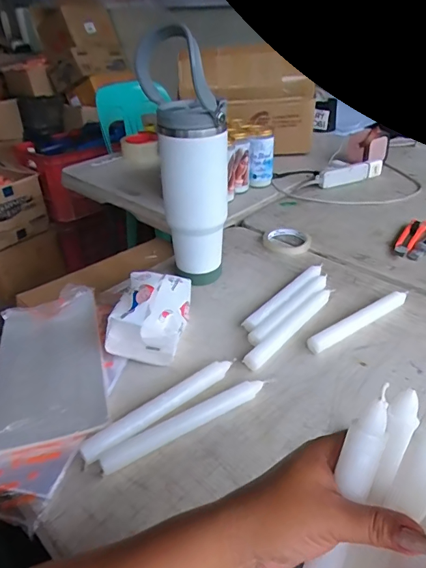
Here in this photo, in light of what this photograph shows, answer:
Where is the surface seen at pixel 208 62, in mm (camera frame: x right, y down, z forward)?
(-14, -616, 1154)

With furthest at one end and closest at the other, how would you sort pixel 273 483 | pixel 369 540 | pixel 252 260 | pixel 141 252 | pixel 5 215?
pixel 5 215 → pixel 141 252 → pixel 252 260 → pixel 273 483 → pixel 369 540

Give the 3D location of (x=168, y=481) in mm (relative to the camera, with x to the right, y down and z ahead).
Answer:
(-44, 196, 410)

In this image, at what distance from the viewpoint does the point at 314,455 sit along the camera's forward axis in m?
0.272

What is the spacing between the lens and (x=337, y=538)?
239 millimetres

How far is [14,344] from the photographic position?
55.5 cm

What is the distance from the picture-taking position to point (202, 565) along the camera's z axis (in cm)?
25.2

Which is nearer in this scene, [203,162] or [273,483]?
[273,483]

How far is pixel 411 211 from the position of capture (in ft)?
2.880

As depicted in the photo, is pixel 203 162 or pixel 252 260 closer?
pixel 203 162

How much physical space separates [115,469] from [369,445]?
0.269 meters

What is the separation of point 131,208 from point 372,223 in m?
0.560

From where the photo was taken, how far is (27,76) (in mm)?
2362

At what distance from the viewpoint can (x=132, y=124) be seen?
75.56 inches

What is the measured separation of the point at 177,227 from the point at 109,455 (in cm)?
34.3

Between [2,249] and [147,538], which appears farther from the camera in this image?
[2,249]

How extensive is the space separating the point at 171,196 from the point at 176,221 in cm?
3.9

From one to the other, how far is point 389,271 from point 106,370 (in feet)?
1.634

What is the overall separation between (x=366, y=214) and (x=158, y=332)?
1.932 ft

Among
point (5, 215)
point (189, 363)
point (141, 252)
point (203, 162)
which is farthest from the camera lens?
point (5, 215)

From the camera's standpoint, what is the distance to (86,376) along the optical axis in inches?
19.71

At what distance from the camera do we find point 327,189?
102.4 cm

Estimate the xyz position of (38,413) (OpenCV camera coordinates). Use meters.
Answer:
(-0.191, 0.142, 0.454)
